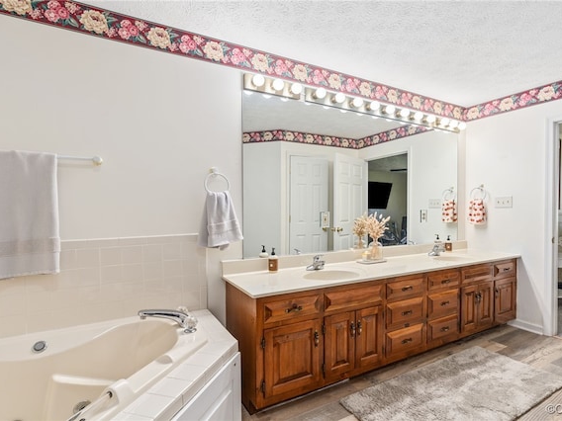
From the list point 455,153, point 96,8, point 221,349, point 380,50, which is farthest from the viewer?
point 455,153

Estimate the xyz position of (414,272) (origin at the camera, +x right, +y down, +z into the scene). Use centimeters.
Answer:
(104, 48, 233)

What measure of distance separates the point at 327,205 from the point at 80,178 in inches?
71.3

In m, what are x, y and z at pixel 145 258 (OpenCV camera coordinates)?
(-0.88, 0.31, 2.01)

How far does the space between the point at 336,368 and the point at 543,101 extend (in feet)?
10.4

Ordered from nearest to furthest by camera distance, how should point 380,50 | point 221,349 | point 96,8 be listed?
point 221,349 → point 96,8 → point 380,50

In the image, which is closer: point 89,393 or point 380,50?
point 89,393

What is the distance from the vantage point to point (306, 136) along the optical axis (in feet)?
8.56

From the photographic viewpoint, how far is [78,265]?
72.6 inches

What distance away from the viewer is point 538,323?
296 cm

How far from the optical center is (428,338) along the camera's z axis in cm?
248

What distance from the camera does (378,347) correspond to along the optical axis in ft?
7.20

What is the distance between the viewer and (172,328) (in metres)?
1.81

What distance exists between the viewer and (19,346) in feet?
5.32

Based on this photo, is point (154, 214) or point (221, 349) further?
point (154, 214)

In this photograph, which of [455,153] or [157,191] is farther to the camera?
[455,153]

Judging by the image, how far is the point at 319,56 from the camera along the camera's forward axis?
2.39 meters

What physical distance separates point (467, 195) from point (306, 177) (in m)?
2.21

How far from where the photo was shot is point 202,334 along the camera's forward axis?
1.72m

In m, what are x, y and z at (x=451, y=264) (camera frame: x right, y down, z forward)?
(1.49, 0.47, 2.59)

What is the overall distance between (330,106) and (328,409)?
2.31m

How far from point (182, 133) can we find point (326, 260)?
151 cm

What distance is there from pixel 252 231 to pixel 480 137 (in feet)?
9.47
